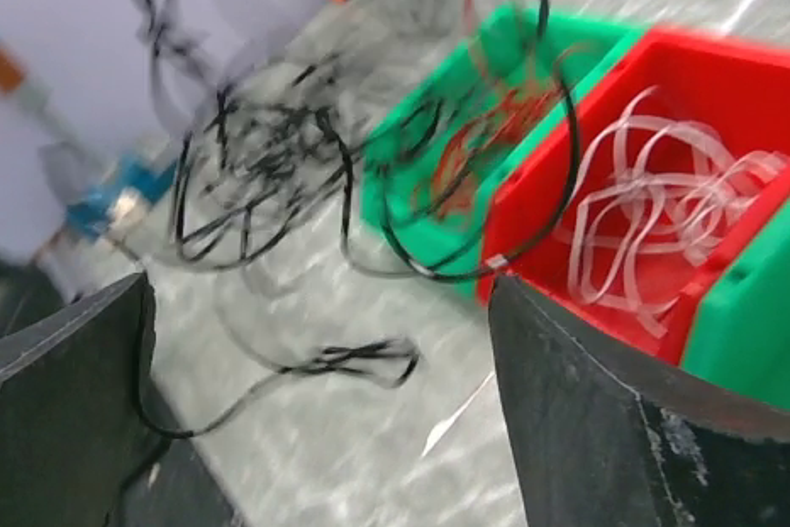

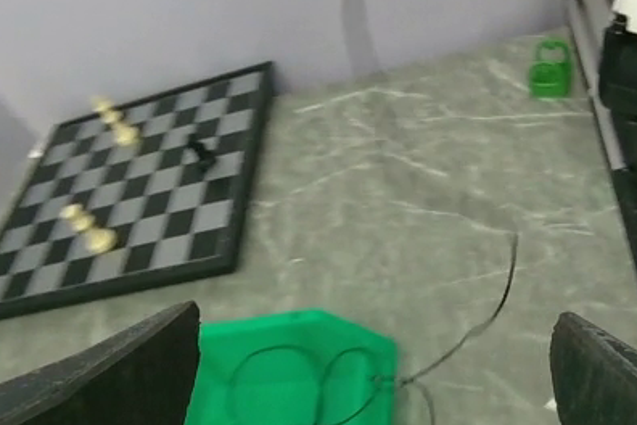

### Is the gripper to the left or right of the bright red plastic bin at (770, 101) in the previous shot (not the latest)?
Left.

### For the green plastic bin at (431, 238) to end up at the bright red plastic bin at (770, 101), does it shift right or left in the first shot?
Right.

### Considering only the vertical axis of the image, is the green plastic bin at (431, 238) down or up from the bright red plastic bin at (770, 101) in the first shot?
Down.

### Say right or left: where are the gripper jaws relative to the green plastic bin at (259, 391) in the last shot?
Right.

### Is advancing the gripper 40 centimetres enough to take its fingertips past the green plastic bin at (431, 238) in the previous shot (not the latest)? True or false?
True.

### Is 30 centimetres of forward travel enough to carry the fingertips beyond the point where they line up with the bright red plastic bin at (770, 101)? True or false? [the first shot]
True.

